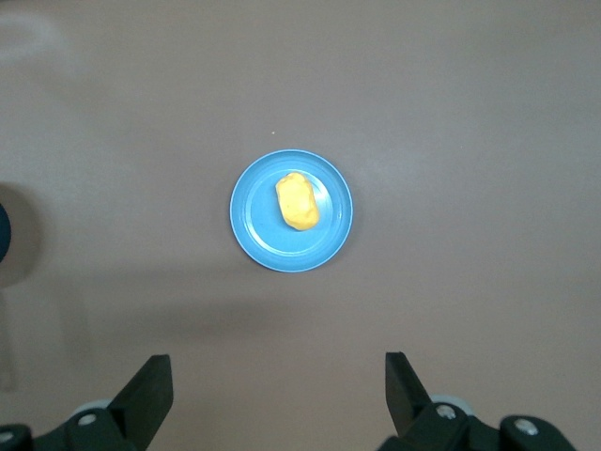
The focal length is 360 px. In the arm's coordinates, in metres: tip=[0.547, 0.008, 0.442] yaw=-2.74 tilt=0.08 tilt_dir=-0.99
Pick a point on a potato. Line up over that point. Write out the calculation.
Potato: pixel (298, 201)
Where the gripper would land: (297, 252)
Error right in the image ≈ 0.003 m
Error up in the image ≈ 0.084 m
Image right, in the arm's axes = (cos(yaw), sin(yaw)) = (cos(-2.74), sin(-2.74)) = (-0.920, -0.391)
Image up, in the arm's axes = (-sin(yaw), cos(yaw)) = (0.391, -0.920)
Move = error right * image right + error up * image up = 0.003 * (-0.920, -0.391) + 0.084 * (0.391, -0.920) = (0.030, -0.078) m
New position = tip + move = (0.547, 0.008) + (0.030, -0.078) = (0.577, -0.070) m
Distance to move = sqrt(0.030^2 + (-0.078)^2) = 0.084 m
Lined up to begin with (within 0.02 m)? 0.084 >= 0.02, so no
